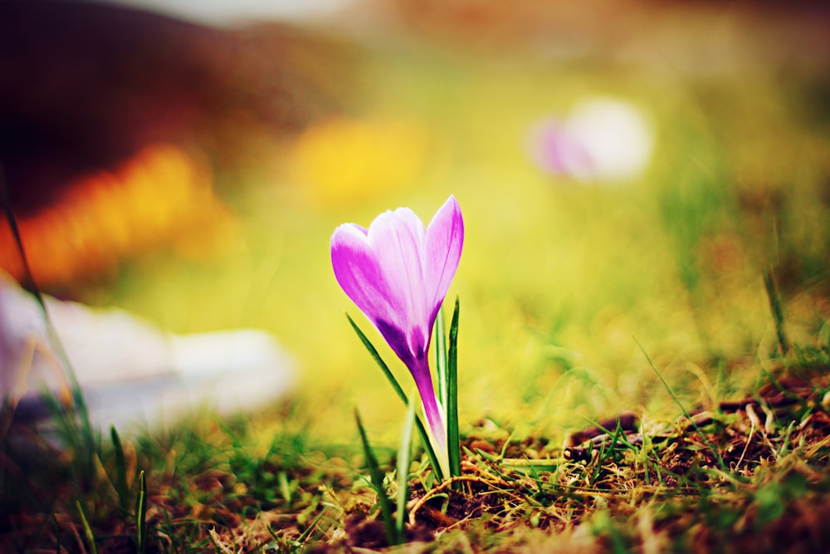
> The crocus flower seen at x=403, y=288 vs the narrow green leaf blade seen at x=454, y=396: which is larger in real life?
The crocus flower.
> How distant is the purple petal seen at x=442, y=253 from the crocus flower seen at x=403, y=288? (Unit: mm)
18 millimeters.
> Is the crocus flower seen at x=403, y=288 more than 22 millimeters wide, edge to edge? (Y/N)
Y.
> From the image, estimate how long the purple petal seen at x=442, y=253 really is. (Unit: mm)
46 millimeters.
